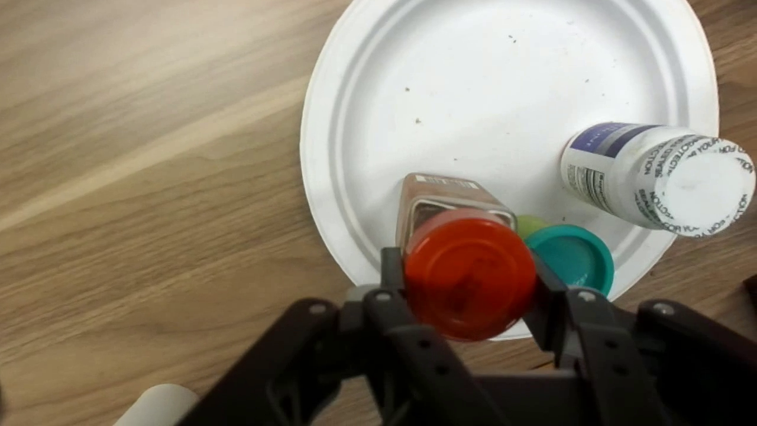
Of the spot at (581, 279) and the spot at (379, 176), the spot at (581, 279) is higher.
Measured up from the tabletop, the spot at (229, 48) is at 0.000 metres.
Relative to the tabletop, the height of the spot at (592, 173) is 0.042 metres.
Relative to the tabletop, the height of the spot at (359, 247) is 0.017 metres.
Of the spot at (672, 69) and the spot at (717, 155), the spot at (672, 69) is lower.
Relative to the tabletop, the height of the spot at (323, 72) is 0.019 metres.
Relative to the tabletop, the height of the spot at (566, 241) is 0.055 metres.
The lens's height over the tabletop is 0.246 metres.
